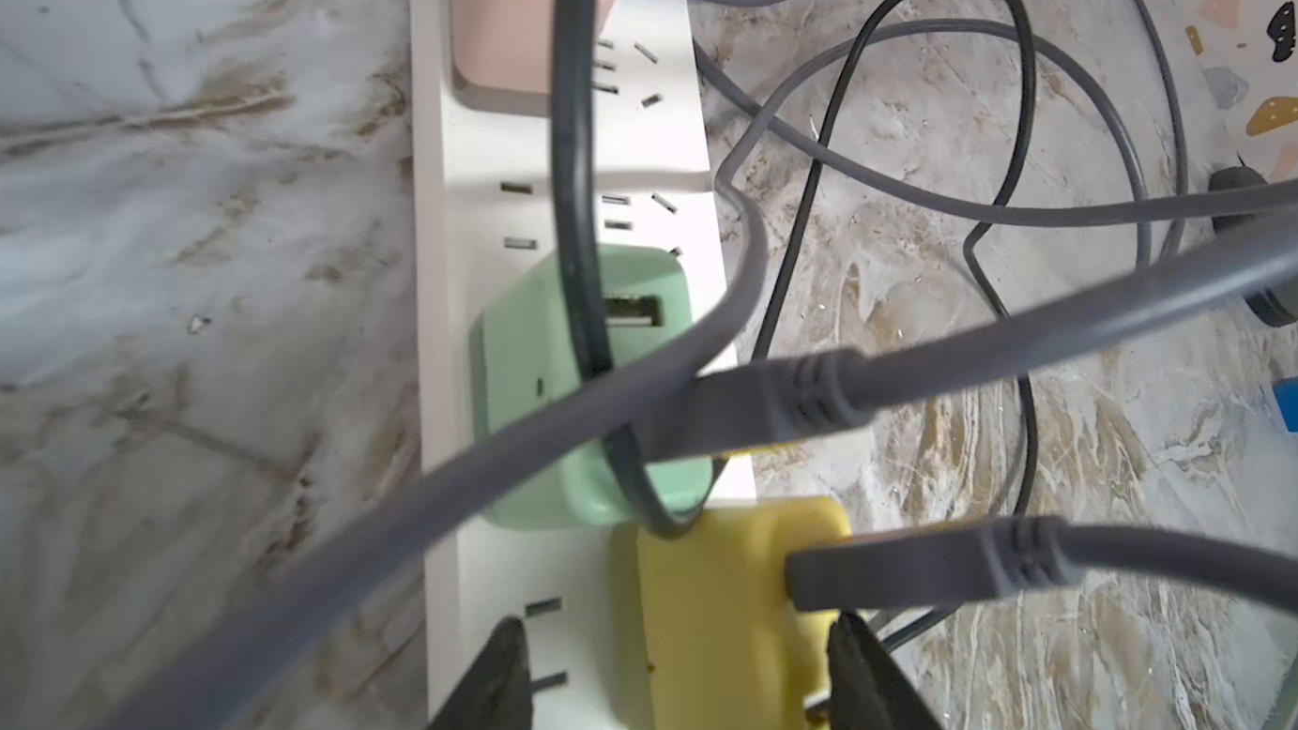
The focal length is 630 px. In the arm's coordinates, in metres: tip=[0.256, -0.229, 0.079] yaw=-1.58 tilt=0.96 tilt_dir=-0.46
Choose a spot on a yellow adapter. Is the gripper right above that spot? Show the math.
Yellow adapter: pixel (722, 680)
Where the gripper would land: (578, 624)
Error right in the image ≈ 0.009 m
Error up in the image ≈ -0.004 m
Image right, in the arm's axes = (cos(yaw), sin(yaw)) = (cos(-1.58), sin(-1.58)) = (-0.009, -1.000)
Image up, in the arm's axes = (-sin(yaw), cos(yaw)) = (1.000, -0.009)
Move = error right * image right + error up * image up = 0.009 * (-0.009, -1.000) + (-0.004) * (1.000, -0.009) = (-0.004, -0.009) m
New position = tip + move = (0.256, -0.229) + (-0.004, -0.009) = (0.252, -0.238) m
Distance to move = sqrt((-0.004)^2 + (-0.009)^2) = 0.010 m
Lined up (within 0.02 m)? 0.010 < 0.02, so yes
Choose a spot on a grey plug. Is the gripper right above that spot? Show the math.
Grey plug: pixel (909, 570)
Where the gripper would land: (578, 624)
Error right in the image ≈ 0.015 m
Error up in the image ≈ 0.011 m
Image right, in the arm's axes = (cos(yaw), sin(yaw)) = (cos(-1.58), sin(-1.58)) = (-0.009, -1.000)
Image up, in the arm's axes = (-sin(yaw), cos(yaw)) = (1.000, -0.009)
Move = error right * image right + error up * image up = 0.015 * (-0.009, -1.000) + 0.011 * (1.000, -0.009) = (0.011, -0.015) m
New position = tip + move = (0.256, -0.229) + (0.011, -0.015) = (0.267, -0.244) m
Distance to move = sqrt(0.011^2 + (-0.015)^2) = 0.019 m
Lined up (within 0.02 m)? 0.019 < 0.02, so yes
